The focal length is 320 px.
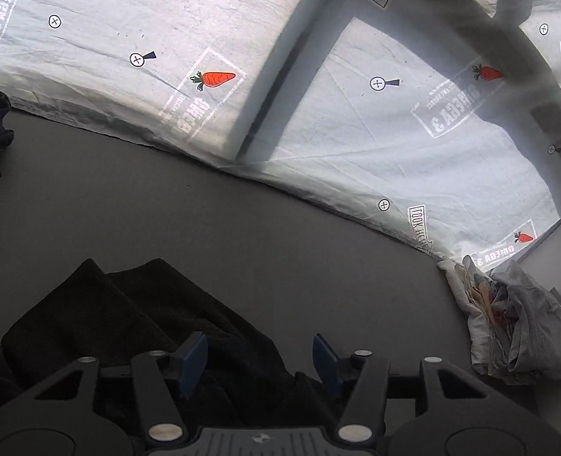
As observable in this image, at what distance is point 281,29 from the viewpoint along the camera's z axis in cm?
42.4

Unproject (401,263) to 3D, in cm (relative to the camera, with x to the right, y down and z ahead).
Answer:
(25.8, 7.1, 64.8)

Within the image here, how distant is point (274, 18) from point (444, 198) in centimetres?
51.8

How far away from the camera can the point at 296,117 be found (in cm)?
52.9

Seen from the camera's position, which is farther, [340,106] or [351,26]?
[340,106]

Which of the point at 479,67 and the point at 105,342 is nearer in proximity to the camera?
the point at 105,342

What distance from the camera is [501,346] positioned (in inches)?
20.65

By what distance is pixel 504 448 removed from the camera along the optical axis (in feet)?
0.14

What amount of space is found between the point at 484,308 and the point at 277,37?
0.67 meters

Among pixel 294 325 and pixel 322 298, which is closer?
pixel 294 325

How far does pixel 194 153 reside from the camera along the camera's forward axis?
55.0 cm

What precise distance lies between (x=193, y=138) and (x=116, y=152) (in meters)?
0.14

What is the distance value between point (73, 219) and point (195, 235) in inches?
6.65

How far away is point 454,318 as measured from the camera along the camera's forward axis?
0.61 metres

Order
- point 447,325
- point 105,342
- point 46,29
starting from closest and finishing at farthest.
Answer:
point 105,342
point 46,29
point 447,325

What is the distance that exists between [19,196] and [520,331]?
852mm

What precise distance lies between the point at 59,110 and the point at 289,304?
0.53 meters

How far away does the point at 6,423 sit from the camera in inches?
1.68

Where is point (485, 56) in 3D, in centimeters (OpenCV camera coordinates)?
(36.3, -31.3, 42.3)

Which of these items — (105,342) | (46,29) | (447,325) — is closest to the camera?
(105,342)

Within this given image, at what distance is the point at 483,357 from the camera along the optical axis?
0.52m

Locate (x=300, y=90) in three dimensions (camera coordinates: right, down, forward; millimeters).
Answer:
(35, -227, 496)

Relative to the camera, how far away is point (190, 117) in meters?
0.54
